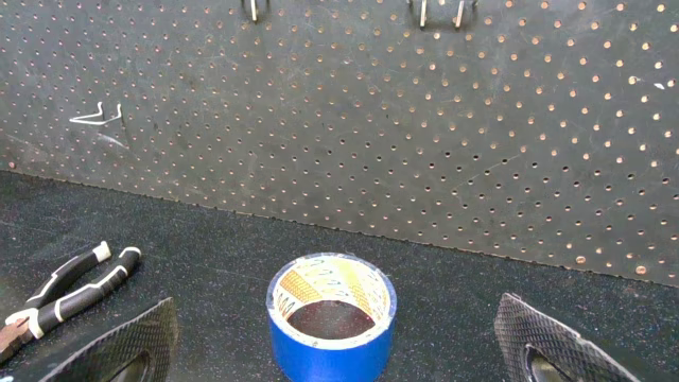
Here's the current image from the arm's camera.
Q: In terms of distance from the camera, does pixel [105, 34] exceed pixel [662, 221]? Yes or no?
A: Yes.
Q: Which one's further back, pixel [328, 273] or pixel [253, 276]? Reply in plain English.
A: Pixel [253, 276] sits farther back.
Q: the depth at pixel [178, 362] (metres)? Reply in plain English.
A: Pixel [178, 362] sits about 0.250 meters away.
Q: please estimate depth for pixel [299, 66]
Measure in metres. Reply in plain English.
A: Somewhere near 0.333 meters.
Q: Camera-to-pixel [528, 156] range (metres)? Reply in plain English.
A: It's roughly 0.313 meters from the lens.
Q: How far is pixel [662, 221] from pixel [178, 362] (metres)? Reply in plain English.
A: It's about 0.417 meters.
